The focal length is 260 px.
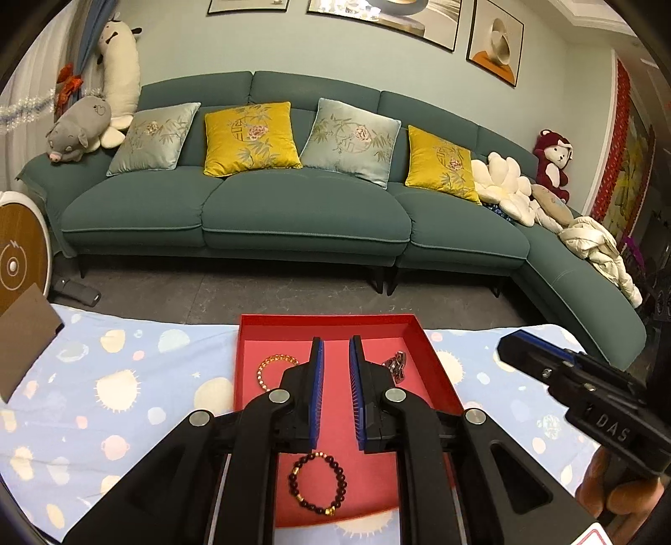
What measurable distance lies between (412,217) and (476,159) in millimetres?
894

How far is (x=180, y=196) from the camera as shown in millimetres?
726

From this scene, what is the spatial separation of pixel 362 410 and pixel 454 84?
188.3 centimetres

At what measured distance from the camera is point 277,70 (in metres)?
1.055

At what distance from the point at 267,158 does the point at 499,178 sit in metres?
1.303

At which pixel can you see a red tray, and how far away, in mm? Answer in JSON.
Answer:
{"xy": [247, 336], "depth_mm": 320}

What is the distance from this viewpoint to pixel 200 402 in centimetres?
24.0

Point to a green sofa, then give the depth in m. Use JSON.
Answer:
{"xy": [293, 210], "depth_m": 0.781}

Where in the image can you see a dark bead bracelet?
(318, 486)

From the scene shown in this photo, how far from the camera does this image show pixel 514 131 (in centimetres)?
138.2

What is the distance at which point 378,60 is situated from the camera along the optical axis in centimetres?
108.5

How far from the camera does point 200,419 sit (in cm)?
6.3

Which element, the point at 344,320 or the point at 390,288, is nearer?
the point at 344,320

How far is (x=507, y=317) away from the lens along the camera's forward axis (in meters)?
1.128

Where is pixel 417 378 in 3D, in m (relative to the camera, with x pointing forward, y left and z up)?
(0.326, -0.110, -0.132)

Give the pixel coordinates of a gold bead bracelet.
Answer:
[274, 365]

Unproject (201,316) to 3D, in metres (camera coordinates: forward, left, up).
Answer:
(0.825, 0.478, -0.124)

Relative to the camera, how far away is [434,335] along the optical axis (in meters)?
0.396

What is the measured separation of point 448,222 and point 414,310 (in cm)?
38.7

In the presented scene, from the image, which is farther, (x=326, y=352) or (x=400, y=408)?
(x=326, y=352)

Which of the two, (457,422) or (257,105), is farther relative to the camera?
(257,105)

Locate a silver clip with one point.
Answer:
[396, 365]
